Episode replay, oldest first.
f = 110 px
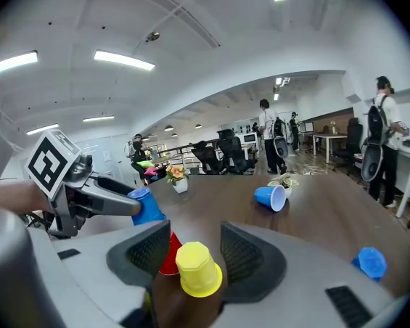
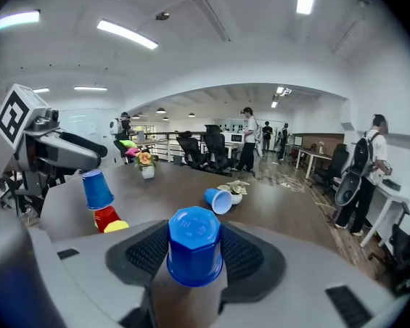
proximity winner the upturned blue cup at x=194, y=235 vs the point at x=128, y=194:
the upturned blue cup at x=194, y=235
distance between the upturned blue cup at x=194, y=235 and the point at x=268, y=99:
5.94 m
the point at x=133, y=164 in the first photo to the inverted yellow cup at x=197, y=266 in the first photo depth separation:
1.80 m
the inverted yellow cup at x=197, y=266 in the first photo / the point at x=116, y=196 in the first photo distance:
0.15 m
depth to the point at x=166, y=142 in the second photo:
3.28 m
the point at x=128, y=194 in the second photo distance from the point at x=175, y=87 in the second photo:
3.37 m
